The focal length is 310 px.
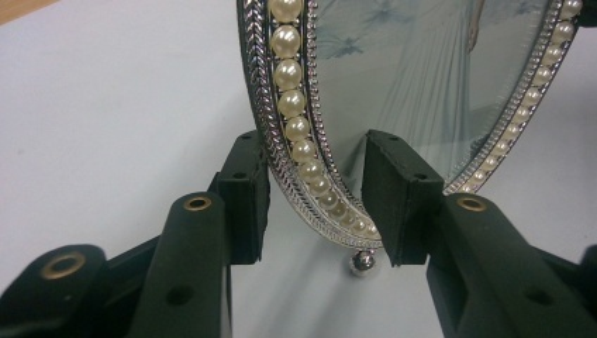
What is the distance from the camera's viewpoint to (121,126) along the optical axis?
0.186m

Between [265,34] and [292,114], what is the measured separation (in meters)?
0.022

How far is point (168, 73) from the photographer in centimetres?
21.9

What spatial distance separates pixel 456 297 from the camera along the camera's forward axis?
0.213 feet

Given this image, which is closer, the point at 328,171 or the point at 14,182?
the point at 328,171

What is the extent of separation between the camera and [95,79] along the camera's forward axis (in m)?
0.211

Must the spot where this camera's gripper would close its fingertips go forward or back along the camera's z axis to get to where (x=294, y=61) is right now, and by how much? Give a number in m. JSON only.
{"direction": "back", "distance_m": 0.025}

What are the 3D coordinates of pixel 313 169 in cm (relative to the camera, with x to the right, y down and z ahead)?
(0.5, 0.0, 9.5)

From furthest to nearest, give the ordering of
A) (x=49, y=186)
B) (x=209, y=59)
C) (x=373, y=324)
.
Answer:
(x=209, y=59) > (x=49, y=186) > (x=373, y=324)

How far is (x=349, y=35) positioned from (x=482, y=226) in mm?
67

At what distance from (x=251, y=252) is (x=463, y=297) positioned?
0.167 feet

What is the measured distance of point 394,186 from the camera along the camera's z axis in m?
0.084

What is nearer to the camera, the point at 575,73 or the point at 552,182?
the point at 552,182

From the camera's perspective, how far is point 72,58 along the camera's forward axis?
22.3cm

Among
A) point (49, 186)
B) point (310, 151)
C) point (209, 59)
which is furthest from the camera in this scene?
point (209, 59)

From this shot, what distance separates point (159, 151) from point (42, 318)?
14.0cm

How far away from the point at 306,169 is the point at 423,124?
0.235 ft

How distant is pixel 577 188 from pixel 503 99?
0.073m

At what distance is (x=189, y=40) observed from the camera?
0.807ft

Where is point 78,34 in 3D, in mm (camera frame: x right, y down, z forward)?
(-176, -108, 242)

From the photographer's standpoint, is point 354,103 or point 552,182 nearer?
point 354,103

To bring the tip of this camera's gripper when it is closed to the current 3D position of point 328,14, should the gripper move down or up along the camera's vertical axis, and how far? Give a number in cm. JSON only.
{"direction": "up", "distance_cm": 4.2}

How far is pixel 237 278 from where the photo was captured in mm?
137

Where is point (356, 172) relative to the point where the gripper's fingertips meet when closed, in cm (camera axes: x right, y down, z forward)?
(1.7, 0.6, 0.5)

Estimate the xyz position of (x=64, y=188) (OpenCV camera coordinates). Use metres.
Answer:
(-0.123, 0.010, 0.158)

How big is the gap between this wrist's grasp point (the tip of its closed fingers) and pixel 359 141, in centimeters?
1.9

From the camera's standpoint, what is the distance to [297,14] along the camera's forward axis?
0.081 meters
